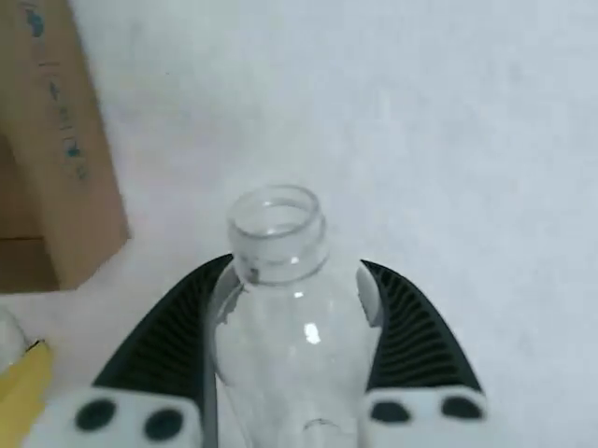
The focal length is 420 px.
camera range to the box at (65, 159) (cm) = 15.5
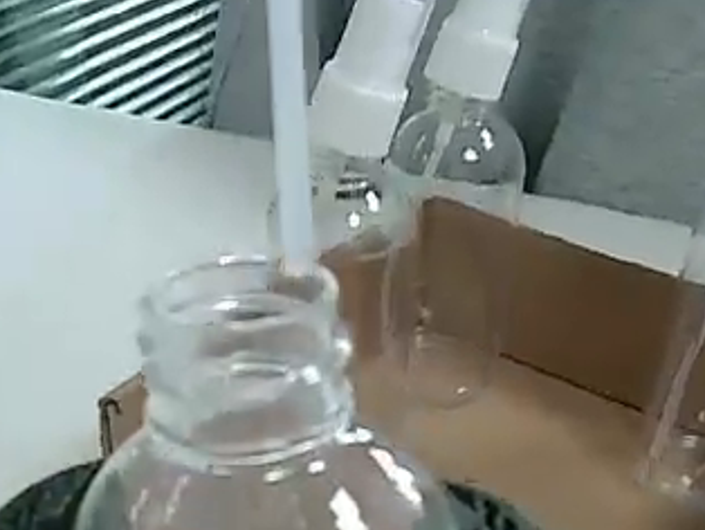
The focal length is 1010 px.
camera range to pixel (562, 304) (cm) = 36.2
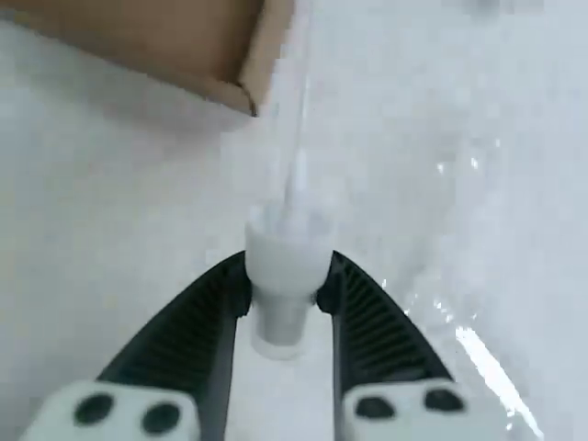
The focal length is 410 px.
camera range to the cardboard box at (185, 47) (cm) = 25.5
